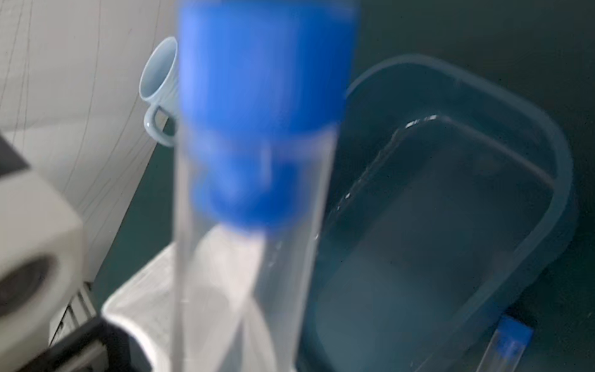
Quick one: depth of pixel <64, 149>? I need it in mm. 598
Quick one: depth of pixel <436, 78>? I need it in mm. 331
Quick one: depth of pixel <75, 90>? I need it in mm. 589
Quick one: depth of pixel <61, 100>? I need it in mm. 579
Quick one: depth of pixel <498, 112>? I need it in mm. 300
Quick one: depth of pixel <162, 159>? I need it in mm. 636
